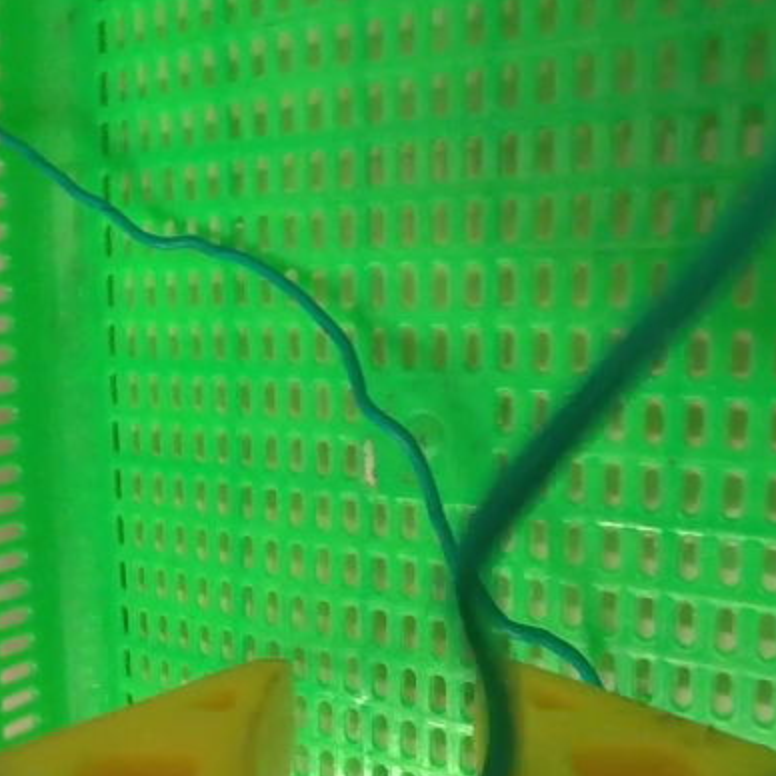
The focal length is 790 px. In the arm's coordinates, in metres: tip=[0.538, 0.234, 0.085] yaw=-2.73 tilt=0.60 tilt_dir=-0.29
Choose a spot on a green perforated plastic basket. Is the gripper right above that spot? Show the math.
Green perforated plastic basket: at (67, 473)
Going straight down, the gripper lands at: (537, 561)
Gap right in the picture ≈ -0.114 m
Gap up in the picture ≈ 0.011 m
Picture right, in the arm's axes = (cos(yaw), sin(yaw)) = (cos(-2.73), sin(-2.73)) = (-0.916, -0.400)
Picture up, in the arm's axes = (-sin(yaw), cos(yaw)) = (0.400, -0.916)
Move = gap right × picture right + gap up × picture up = -0.114 × (-0.916, -0.400) + 0.011 × (0.400, -0.916) = (0.109, 0.036) m
New position = tip + move = (0.538, 0.234) + (0.109, 0.036) = (0.647, 0.270) m
Distance to move = √(0.109² + 0.036²) = 0.115 m
Lined up (within 0.02 m)? 0.115 ≥ 0.02, so no
